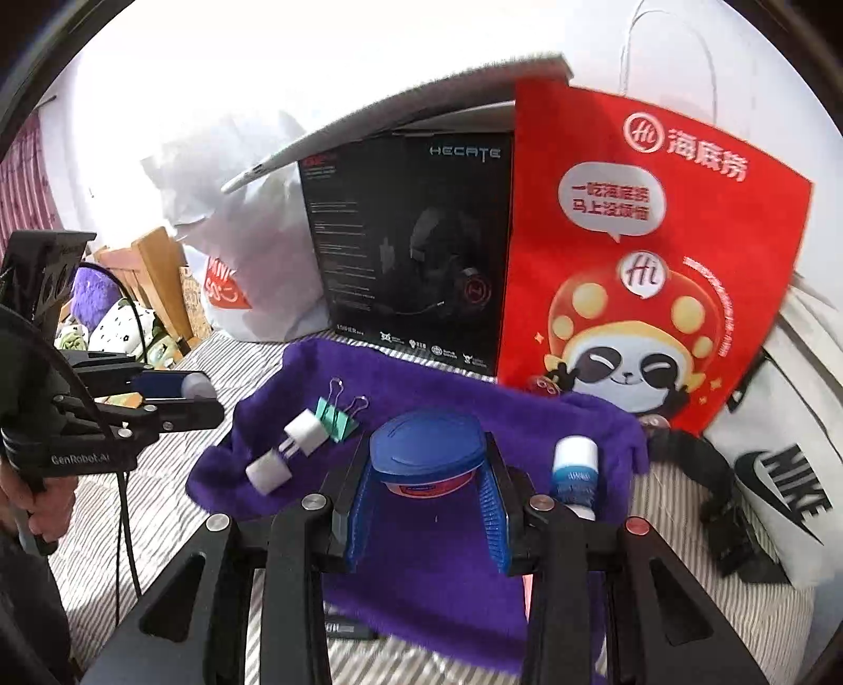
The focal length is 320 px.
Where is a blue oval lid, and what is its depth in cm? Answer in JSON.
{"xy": [425, 446], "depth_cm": 9.7}
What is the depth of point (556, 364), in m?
0.258
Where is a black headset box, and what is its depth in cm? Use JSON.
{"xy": [408, 215], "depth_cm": 25.5}
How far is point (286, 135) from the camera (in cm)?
32.5
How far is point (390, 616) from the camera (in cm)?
16.5
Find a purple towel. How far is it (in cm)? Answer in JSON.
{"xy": [425, 584], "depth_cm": 18.4}
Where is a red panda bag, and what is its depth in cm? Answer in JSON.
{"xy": [657, 234], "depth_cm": 16.3}
